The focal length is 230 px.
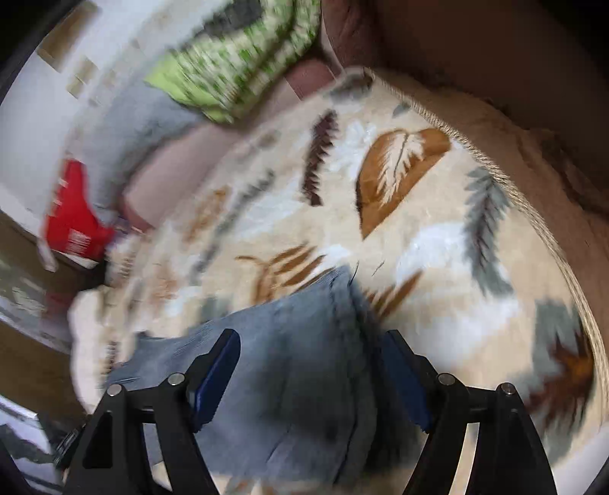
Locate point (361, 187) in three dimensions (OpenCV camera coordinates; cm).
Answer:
(5.9, -8.9, 24.7)

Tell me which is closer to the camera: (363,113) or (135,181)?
(363,113)

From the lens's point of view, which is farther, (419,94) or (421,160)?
(419,94)

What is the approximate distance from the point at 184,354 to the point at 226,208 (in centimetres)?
25.0

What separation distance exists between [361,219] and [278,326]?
131mm

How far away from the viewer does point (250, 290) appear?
23.9 cm

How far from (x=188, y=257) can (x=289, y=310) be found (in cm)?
27.4

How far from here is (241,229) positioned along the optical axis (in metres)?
0.323

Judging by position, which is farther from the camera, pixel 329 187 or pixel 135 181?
pixel 135 181

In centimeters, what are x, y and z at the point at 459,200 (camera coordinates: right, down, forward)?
(13.7, -6.1, 17.6)

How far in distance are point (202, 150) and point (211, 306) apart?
44.7 centimetres

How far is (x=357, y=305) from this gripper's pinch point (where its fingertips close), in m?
0.070

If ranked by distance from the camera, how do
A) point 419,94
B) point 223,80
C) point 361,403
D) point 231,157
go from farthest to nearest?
point 231,157
point 223,80
point 419,94
point 361,403

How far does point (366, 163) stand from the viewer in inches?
10.11

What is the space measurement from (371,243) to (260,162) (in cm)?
29.1

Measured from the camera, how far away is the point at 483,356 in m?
0.120

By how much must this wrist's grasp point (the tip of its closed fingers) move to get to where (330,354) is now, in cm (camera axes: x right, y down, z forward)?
(1.6, 3.0, 4.3)

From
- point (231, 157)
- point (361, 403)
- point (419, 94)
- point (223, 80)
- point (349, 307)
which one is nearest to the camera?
point (361, 403)

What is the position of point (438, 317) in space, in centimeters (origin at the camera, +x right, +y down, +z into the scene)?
(9.5, 3.6, 15.1)

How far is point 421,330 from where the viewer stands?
0.154 metres

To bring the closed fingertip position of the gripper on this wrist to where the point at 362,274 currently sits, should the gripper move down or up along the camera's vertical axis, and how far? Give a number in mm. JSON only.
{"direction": "up", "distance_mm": 31}

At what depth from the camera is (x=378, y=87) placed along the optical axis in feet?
1.081

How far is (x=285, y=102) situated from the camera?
1.491 ft

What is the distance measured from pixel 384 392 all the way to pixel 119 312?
707mm

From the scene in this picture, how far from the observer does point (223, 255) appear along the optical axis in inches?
12.83

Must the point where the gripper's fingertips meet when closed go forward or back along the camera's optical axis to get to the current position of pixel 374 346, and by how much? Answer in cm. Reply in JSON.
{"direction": "forward", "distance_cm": 3.4}

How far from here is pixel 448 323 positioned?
0.473ft
